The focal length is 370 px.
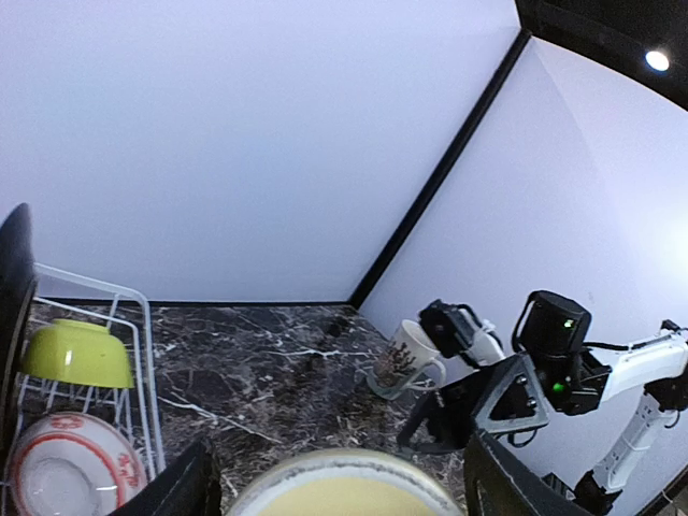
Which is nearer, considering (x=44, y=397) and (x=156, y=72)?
(x=44, y=397)

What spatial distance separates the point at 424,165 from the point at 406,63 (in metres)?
0.31

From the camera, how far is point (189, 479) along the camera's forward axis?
0.234 ft

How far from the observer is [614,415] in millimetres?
635

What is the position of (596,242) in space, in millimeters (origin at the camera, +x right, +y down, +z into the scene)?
(614, -40, 718)

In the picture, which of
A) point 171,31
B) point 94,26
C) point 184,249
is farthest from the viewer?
point 184,249

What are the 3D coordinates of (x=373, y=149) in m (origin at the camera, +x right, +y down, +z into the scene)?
(0.079, -0.223, 0.729)

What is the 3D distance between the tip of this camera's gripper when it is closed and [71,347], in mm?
257

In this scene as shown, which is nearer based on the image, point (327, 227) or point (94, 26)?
point (94, 26)

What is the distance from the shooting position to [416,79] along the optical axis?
2.223 ft

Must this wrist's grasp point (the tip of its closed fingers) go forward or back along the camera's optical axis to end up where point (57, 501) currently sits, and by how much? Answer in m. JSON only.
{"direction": "forward", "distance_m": 0.054}

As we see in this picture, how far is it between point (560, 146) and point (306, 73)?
66.7cm

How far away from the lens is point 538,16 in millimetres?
2066

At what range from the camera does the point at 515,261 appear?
0.83 meters

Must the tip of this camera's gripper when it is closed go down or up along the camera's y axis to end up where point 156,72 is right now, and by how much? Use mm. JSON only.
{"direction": "up", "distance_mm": 274}

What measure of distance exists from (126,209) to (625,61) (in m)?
2.90

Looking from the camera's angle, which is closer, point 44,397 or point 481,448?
point 481,448

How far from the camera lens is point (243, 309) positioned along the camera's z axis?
26.67 inches

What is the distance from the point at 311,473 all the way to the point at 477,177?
3.126 ft

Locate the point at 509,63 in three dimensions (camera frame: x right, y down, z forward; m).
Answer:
(0.484, -0.544, 0.850)

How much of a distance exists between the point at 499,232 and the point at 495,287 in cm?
13.8

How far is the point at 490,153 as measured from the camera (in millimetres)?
890

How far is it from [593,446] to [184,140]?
40.85 inches

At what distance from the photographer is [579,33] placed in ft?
6.21

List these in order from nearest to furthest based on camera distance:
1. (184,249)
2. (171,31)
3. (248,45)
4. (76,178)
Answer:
(171,31) → (76,178) → (248,45) → (184,249)

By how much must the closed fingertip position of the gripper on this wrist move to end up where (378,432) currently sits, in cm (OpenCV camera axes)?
(7.0, 23.3, 47.1)

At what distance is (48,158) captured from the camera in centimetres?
32.5
